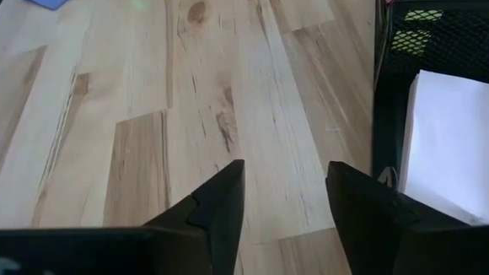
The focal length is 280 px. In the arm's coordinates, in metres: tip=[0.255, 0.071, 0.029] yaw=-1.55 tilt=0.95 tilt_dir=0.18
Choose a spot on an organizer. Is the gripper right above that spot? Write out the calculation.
Organizer: pixel (444, 40)
Going straight down, the gripper lands at: (301, 203)
Offset right in the picture ≈ 0.079 m
Offset up in the picture ≈ 0.065 m
Picture right, in the arm's axes = (cos(yaw), sin(yaw)) = (cos(-1.55), sin(-1.55)) = (0.021, -1.000)
Picture up, in the arm's axes = (-sin(yaw), cos(yaw)) = (1.000, 0.021)
Move = offset right * picture right + offset up * picture up = 0.079 * (0.021, -1.000) + 0.065 * (1.000, 0.021) = (0.067, -0.078) m
Goal = tip + move = (0.255, 0.071) + (0.067, -0.078) = (0.322, -0.007) m
Length of the move = sqrt(0.067^2 + (-0.078)^2) = 0.103 m
Lined up (within 0.02 m)? 0.103 >= 0.02, so no
